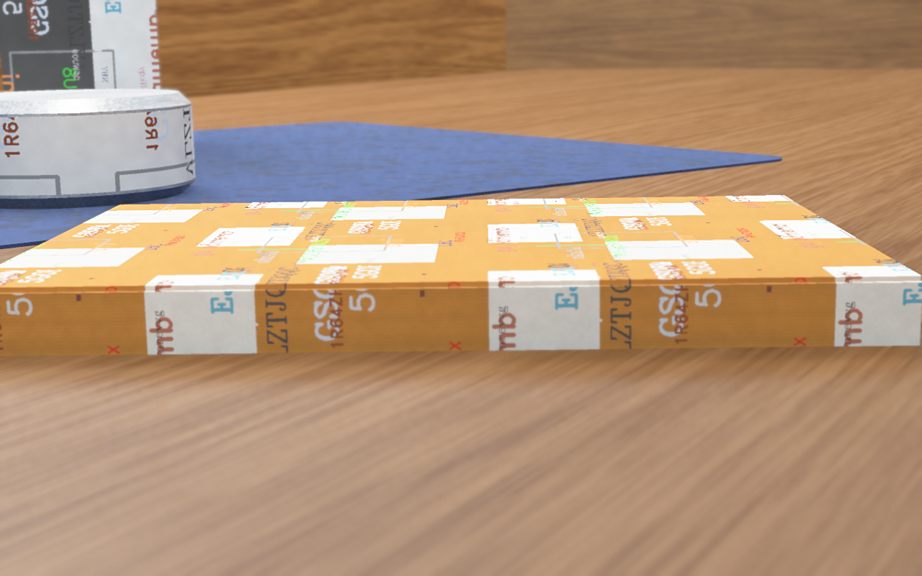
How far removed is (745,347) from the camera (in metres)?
0.253

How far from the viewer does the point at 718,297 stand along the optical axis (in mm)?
252

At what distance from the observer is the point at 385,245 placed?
0.296 m

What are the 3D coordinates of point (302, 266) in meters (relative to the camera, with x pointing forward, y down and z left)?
(0.272, -0.004, 0.031)

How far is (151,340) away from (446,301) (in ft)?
0.177

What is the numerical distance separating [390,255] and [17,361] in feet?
0.245

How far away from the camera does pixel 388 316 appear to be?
254 millimetres

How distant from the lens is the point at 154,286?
0.254 meters

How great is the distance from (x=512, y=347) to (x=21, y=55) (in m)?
0.432

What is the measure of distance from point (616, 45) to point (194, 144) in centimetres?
322.5

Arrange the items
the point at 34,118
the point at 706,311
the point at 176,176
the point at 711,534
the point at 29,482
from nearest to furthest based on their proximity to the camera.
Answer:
the point at 711,534
the point at 29,482
the point at 706,311
the point at 34,118
the point at 176,176

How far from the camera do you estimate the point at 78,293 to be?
254 millimetres

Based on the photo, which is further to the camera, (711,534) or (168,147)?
(168,147)

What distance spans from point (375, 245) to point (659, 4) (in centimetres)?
359.9

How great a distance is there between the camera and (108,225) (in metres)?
0.332

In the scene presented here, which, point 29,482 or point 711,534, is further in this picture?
point 29,482

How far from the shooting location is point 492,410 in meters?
0.215

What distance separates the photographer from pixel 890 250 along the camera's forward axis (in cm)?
35.6

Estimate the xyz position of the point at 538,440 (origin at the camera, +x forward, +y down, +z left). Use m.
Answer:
(0.200, 0.022, -0.011)

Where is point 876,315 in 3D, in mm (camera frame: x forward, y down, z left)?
(252, 5, -74)

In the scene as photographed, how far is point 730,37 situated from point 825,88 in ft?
8.716

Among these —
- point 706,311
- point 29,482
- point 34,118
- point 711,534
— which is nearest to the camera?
point 711,534
